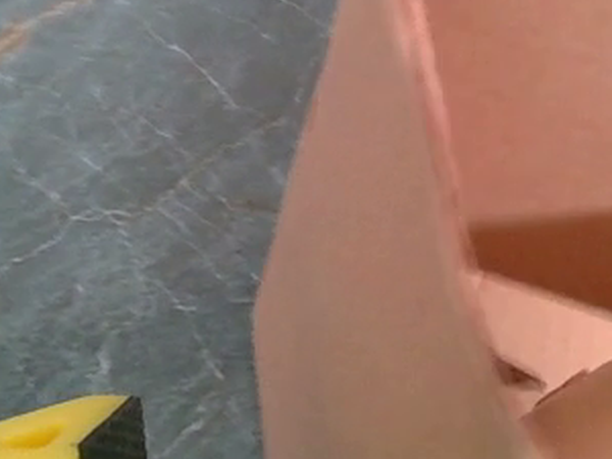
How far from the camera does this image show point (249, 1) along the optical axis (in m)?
0.184

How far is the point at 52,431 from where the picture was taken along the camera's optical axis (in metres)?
0.084

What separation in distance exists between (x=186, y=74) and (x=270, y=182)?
0.032 meters

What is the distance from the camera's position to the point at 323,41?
0.181 meters

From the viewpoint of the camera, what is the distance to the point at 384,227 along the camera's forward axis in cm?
6.5

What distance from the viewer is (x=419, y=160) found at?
0.186 ft

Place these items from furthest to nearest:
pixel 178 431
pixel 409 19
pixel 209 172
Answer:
1. pixel 209 172
2. pixel 178 431
3. pixel 409 19

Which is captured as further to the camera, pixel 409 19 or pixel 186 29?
pixel 186 29

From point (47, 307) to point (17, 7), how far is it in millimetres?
71

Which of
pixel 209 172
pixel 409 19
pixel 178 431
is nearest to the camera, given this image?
pixel 409 19

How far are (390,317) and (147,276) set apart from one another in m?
0.096

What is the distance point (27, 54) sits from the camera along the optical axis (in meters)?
0.173

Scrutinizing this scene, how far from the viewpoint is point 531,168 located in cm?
6.9

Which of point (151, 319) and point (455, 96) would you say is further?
point (151, 319)

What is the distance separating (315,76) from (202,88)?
2.5 cm

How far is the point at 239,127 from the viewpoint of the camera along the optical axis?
0.557ft

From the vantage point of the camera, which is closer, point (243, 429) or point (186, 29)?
point (243, 429)

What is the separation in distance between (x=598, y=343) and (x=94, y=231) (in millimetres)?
99

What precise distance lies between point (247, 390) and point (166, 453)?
0.68 inches

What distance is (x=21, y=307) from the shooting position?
0.497 ft

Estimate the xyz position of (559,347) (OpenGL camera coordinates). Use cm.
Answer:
(4.8, -2.2, -15.4)

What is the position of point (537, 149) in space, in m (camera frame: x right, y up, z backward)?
(0.020, 0.007, -0.067)

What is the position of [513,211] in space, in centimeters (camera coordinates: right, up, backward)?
(1.9, 0.2, -7.4)
